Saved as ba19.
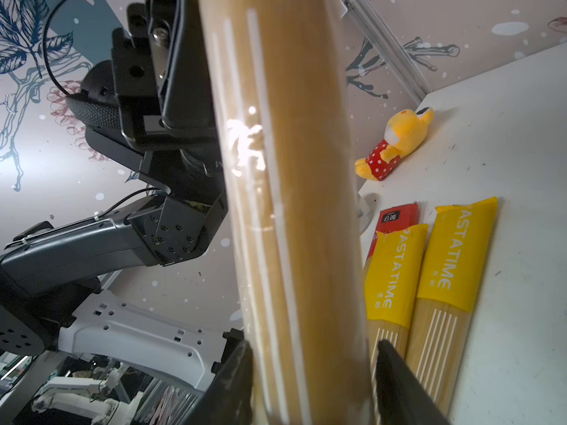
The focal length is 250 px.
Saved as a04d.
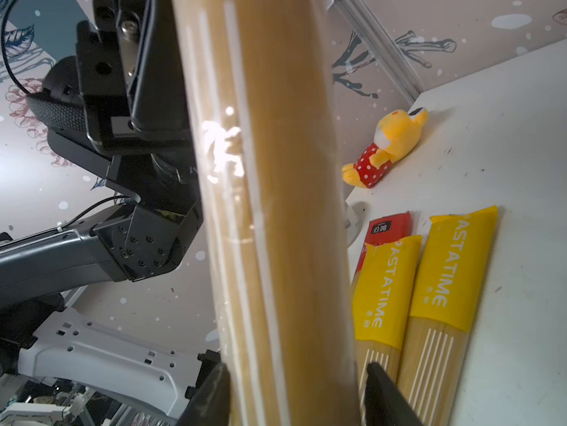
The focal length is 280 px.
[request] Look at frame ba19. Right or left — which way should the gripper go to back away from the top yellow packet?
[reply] Left.
